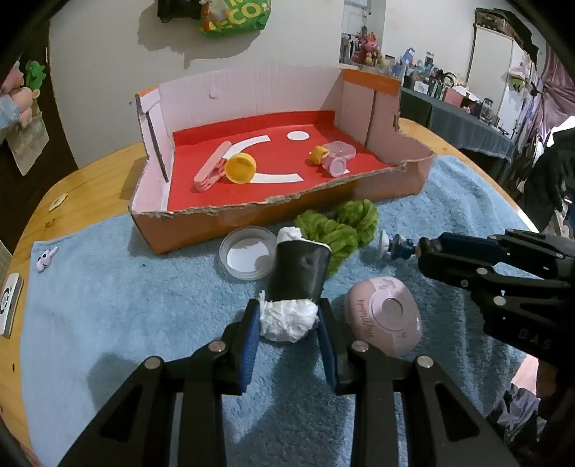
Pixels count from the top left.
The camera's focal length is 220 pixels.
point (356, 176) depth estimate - 5.4 in
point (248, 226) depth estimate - 6.2 in
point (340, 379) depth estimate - 2.6 in
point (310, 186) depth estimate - 7.9 in
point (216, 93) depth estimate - 9.3 in
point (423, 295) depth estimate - 5.4 in
